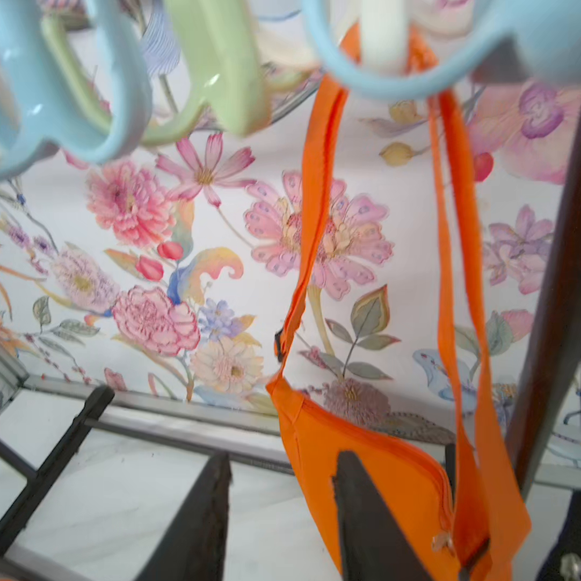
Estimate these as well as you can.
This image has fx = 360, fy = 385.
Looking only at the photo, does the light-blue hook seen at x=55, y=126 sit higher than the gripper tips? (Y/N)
Y
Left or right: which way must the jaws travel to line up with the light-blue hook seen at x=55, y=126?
left
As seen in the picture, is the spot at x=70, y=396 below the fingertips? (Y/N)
N
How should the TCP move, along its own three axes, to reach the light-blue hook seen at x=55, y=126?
6.4 centimetres to the left, 7.6 centimetres up, 4.4 centimetres forward
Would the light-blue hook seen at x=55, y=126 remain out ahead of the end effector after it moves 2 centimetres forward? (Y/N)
Y
